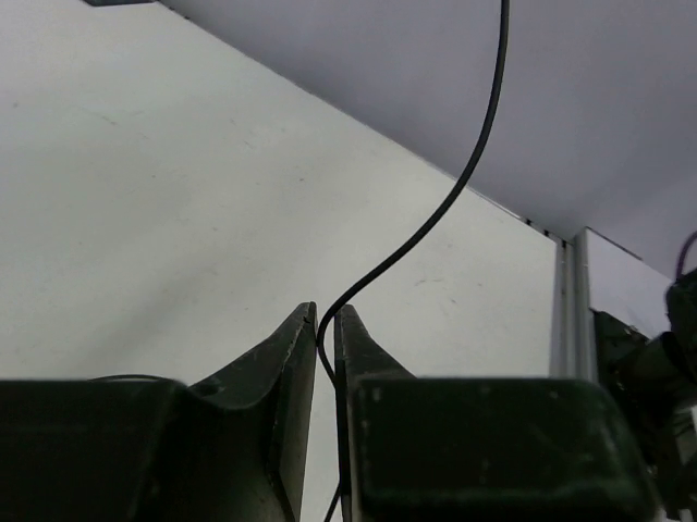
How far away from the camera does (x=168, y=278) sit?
0.304 metres

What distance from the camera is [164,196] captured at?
0.358m

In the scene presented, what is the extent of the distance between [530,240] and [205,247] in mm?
410

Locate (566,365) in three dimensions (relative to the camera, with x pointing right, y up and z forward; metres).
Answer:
(0.219, -0.097, 0.409)

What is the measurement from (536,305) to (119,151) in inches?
17.16

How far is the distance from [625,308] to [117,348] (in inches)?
21.58

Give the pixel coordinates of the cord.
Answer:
(480, 141)

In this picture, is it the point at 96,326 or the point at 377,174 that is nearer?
the point at 96,326

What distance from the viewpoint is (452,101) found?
59.3 centimetres

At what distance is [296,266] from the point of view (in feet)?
1.180

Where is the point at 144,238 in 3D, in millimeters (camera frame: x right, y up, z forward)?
(-147, 20, 319)

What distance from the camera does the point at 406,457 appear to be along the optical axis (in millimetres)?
31

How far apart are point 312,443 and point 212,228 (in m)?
0.188

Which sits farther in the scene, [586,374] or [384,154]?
[384,154]

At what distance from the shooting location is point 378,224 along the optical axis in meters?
0.446

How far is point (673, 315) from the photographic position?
0.357 metres

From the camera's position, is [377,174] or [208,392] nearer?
[208,392]

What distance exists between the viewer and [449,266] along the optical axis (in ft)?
1.449
